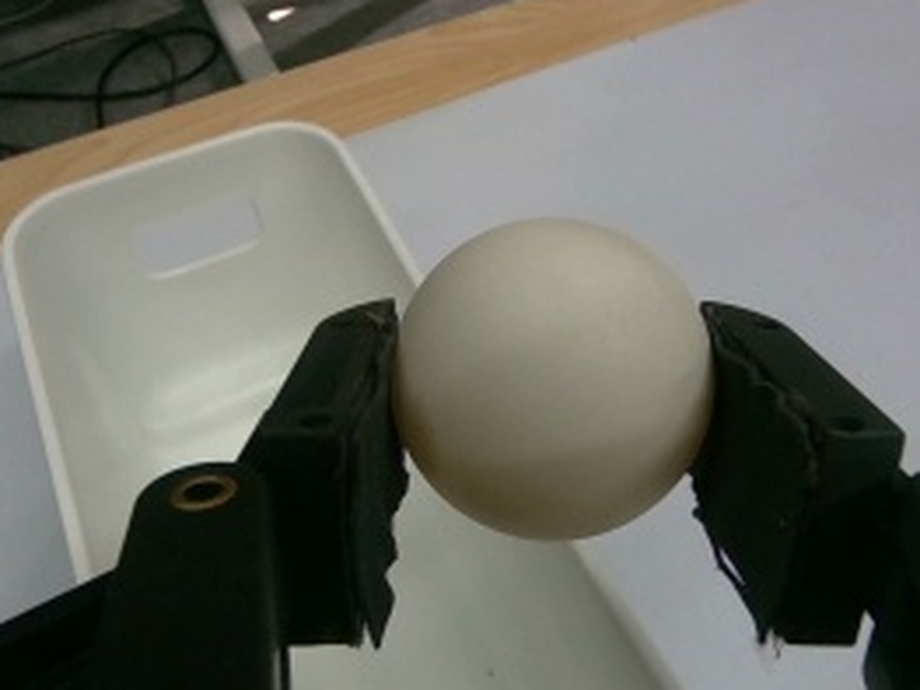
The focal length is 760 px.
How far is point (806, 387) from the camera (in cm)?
8.0
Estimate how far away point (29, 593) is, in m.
0.25
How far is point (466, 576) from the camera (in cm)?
24.3
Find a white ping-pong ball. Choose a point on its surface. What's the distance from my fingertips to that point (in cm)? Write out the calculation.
Where the fingertips would meet: pixel (540, 390), depth ≈ 11.4 cm
White ping-pong ball: pixel (554, 362), depth ≈ 8.3 cm
Forward = object depth − fingertip depth = 8.3 − 11.4 = -3.1 cm
Right of the fingertips ≈ -0.1 cm
Down from the fingertips ≈ -0.5 cm
Distance = √(forward² + right² + down²) = √((-3.1)² + (-0.1)² + (-0.5)²) = 3.1 cm
